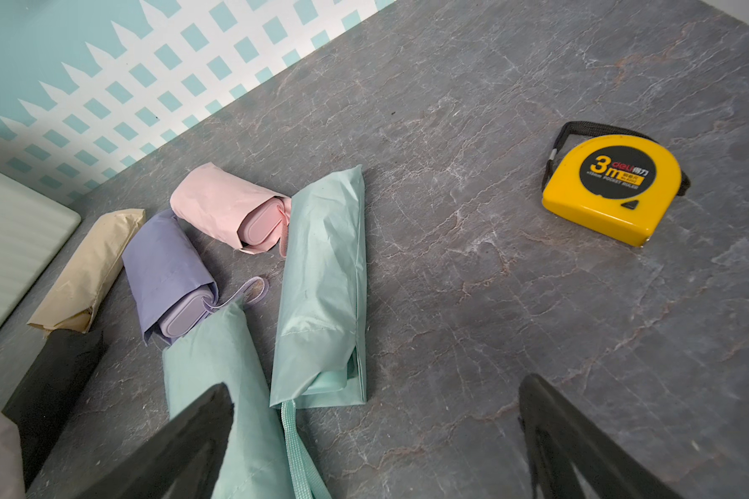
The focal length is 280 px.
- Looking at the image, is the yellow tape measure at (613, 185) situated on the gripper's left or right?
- right
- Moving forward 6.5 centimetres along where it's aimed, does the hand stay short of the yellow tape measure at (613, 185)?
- yes
